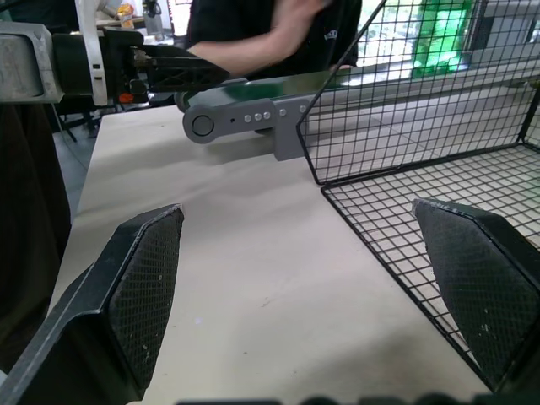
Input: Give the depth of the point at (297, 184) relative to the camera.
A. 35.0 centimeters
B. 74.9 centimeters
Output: A
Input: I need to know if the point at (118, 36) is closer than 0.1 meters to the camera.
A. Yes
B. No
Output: B
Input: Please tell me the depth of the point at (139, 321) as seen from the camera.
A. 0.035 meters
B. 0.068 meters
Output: B
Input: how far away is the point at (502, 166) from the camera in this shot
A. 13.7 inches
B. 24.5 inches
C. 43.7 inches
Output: A
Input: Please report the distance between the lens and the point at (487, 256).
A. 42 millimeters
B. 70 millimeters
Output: B
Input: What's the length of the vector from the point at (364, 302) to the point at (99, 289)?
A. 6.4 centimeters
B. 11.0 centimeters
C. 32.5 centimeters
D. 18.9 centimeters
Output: D
